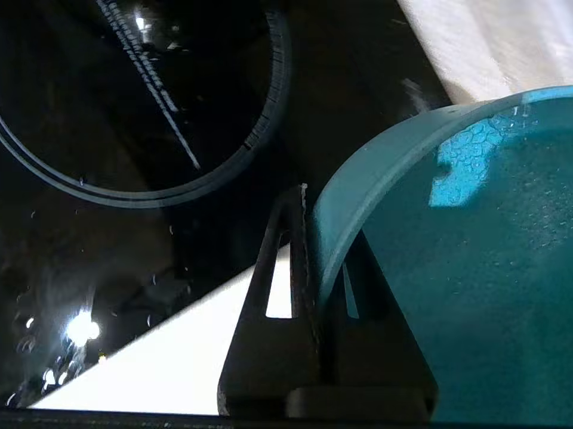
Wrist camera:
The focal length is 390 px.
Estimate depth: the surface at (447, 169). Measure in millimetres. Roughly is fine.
141
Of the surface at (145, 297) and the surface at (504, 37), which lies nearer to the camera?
surface at (145, 297)
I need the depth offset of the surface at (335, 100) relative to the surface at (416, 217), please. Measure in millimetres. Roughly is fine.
135
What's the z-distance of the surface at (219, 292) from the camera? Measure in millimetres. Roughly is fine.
264
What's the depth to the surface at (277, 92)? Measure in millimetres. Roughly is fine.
275
